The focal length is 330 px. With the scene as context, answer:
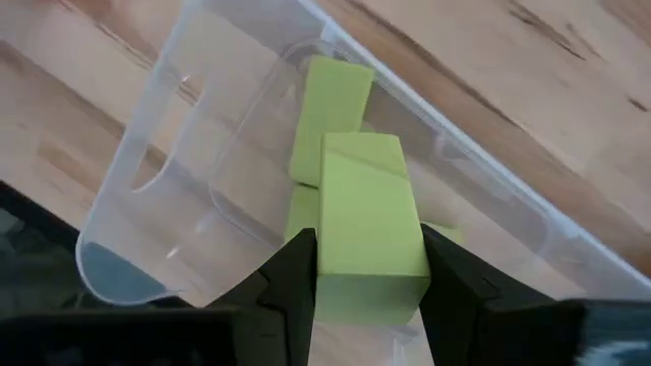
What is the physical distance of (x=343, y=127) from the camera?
0.513 ft

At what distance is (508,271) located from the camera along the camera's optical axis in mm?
192

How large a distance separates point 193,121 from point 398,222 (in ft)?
0.464

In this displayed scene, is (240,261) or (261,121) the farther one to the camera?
(240,261)

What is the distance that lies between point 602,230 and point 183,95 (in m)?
0.239

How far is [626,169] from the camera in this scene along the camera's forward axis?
0.532ft

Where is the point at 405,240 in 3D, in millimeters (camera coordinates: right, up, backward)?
(20, -16, -91)

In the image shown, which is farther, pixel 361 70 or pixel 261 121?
pixel 261 121

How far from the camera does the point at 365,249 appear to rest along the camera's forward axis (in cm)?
8.8

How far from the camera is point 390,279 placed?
3.32 inches

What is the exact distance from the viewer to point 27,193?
0.225 metres

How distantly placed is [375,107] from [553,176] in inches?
3.88

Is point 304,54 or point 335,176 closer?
point 335,176

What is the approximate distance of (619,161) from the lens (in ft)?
0.529

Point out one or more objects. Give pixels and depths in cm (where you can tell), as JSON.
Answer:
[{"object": "clear bin", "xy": [194, 153]}, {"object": "green block", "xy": [368, 233], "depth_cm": 9.2}]

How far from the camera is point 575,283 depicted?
0.189 m

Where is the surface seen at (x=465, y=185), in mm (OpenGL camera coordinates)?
(72, -1, -177)

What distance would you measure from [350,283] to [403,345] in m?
0.169
